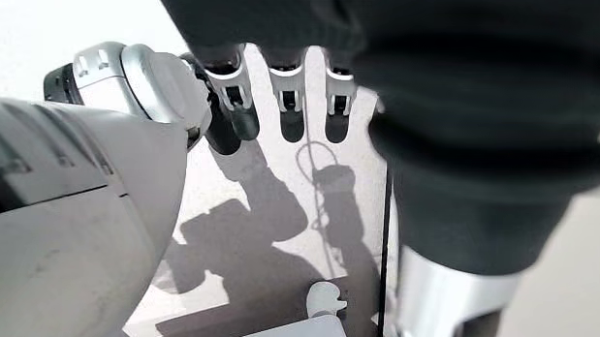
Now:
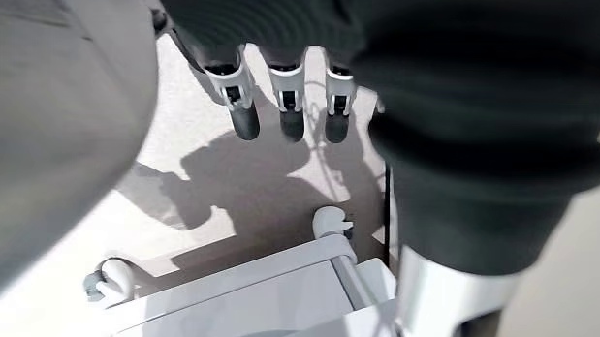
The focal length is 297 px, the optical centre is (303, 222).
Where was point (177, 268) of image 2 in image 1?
[161, 335]
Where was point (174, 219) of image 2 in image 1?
[168, 283]
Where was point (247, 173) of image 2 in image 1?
[247, 244]
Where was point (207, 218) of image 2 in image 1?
[200, 283]
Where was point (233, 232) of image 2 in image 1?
[224, 301]
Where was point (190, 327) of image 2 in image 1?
out of view
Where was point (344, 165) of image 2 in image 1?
[343, 242]
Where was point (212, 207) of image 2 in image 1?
[206, 272]
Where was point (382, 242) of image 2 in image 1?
[377, 323]
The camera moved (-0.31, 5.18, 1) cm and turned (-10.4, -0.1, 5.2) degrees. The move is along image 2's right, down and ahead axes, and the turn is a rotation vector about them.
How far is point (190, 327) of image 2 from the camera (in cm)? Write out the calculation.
Same point in image 1: out of view, so can't triangulate
Depth ~ 59.9 cm
